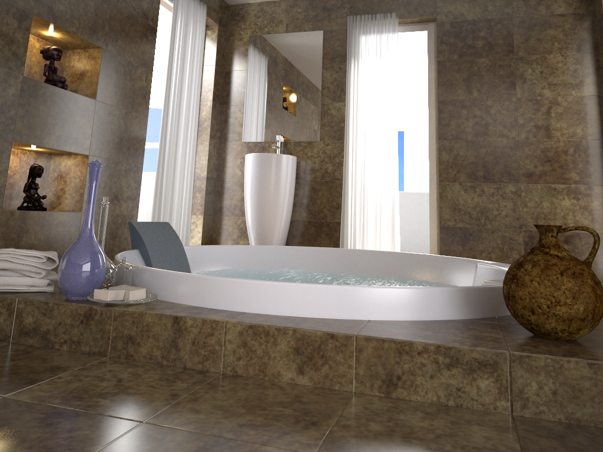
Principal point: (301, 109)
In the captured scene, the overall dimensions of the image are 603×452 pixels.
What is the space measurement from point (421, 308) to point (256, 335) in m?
0.46

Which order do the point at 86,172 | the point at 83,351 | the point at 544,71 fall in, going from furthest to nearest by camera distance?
the point at 544,71, the point at 86,172, the point at 83,351

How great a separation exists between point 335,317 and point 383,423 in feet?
1.26

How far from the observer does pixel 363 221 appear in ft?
14.3

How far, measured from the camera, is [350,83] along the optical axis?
15.3 ft

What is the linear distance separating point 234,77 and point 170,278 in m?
3.63

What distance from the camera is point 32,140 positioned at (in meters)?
2.80

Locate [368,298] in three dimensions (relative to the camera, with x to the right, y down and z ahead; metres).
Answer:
(0.18, 0.51, 1.38)

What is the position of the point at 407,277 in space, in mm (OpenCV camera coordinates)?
(585, 928, 2803)

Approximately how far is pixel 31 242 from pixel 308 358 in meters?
2.17

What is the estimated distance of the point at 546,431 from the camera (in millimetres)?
984

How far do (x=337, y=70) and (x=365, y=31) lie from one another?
1.48 ft

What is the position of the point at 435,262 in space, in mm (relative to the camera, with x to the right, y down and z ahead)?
(728, 833, 2767)

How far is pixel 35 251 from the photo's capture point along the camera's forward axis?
1628 mm

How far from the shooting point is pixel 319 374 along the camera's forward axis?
1194 mm

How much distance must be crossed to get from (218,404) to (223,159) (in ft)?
12.8

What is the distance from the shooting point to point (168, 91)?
4.02 meters

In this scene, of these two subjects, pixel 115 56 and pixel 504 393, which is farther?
pixel 115 56

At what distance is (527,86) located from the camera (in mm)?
4235

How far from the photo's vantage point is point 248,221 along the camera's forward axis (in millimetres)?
4329

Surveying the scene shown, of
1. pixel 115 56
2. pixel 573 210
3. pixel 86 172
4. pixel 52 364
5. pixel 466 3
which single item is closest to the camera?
pixel 52 364

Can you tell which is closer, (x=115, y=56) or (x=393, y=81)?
(x=115, y=56)

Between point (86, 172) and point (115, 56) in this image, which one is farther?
point (115, 56)
